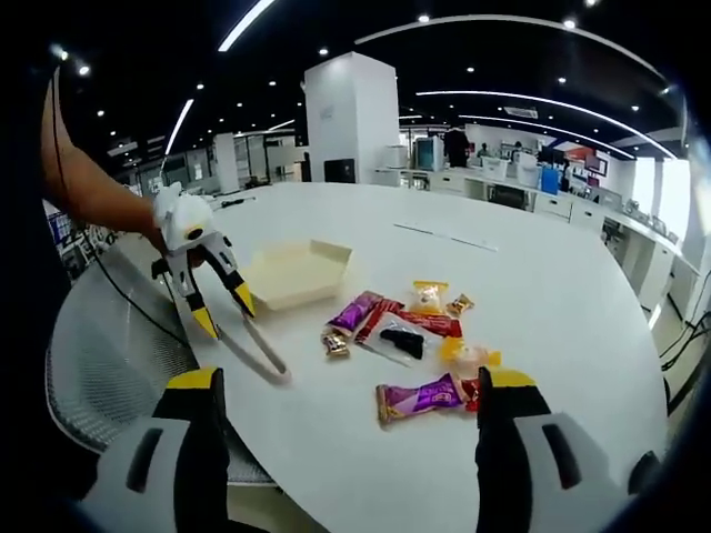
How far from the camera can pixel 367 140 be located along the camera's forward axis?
9.352 feet

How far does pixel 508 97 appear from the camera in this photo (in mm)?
3445

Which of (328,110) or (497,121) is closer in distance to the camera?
(328,110)

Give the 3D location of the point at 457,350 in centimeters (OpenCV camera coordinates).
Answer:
(11.5, 8.9, 22.8)

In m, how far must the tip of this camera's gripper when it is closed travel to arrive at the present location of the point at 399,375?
0.12

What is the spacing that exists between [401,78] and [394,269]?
5088 millimetres

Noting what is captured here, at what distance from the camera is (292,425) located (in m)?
0.18

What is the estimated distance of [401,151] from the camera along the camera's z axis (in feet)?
8.58

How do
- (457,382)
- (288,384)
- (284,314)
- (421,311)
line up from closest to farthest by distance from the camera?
(457,382) < (288,384) < (421,311) < (284,314)

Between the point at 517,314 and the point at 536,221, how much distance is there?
678 millimetres

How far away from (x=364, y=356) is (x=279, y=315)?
0.468 ft

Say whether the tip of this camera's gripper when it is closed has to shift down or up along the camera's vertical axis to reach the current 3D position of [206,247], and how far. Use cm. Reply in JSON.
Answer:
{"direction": "up", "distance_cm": 8.5}

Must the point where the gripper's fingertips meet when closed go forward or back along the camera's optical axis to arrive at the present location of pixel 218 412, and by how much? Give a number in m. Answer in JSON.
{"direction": "back", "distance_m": 0.058}

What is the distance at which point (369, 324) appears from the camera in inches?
11.13

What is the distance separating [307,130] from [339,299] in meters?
3.75

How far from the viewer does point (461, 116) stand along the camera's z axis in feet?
16.45

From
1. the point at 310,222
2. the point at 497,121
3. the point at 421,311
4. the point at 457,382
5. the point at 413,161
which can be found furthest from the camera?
the point at 497,121

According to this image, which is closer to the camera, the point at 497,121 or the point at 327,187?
the point at 327,187

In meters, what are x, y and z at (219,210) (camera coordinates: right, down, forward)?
(-0.730, -0.322, 1.118)

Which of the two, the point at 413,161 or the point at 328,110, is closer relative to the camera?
the point at 413,161

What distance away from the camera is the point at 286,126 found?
5370mm

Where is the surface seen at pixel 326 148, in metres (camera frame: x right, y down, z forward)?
(-0.385, -1.790, 3.143)

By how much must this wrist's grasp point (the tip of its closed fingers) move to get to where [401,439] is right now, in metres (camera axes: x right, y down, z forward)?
(0.031, 0.092, 0.032)

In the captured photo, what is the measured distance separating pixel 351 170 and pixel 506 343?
3.02 metres

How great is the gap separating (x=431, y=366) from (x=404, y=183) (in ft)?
11.69

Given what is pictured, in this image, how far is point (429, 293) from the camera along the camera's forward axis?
1.041ft

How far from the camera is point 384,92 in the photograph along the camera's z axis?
2776mm
